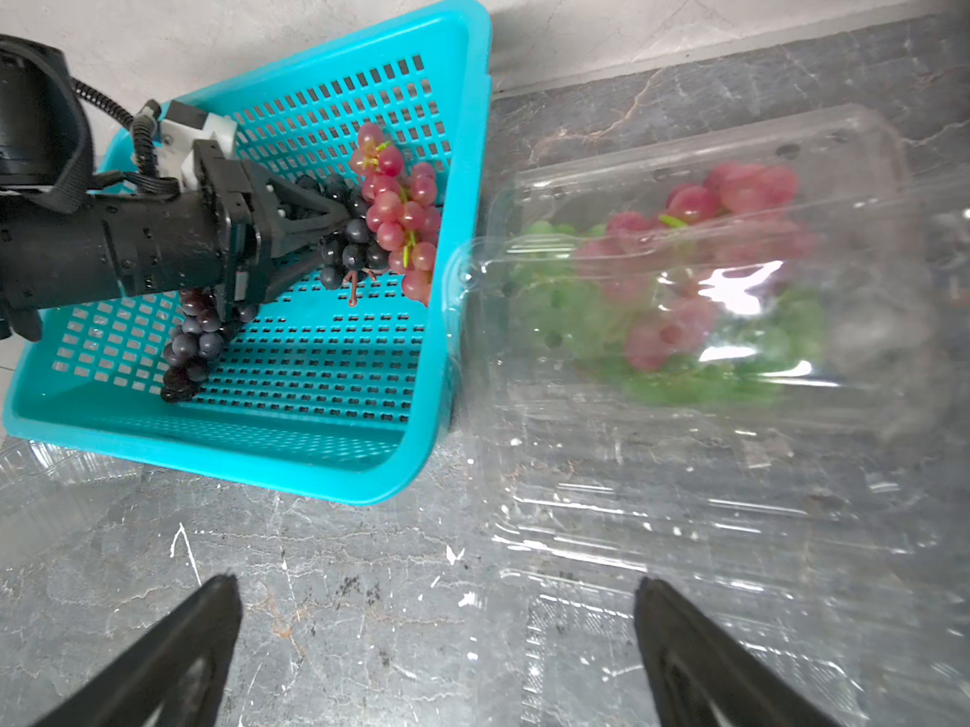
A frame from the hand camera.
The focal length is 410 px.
**How far do you have to raise or lower the gripper, in its own frame, to point straight at the dark grapes seen at (353, 251)? A rough figure will do.**
20 mm up

**Operator check: the dark grapes seen at (353, 251) left or right of TCP?**
Left

**How should I move, left or right, to get my gripper in line with the basket seen at (273, 466)?**
Left

**Robot self-check: advance 200 mm in gripper direction; still short of the dark grapes seen at (353, 251)? Return a boolean.**
True

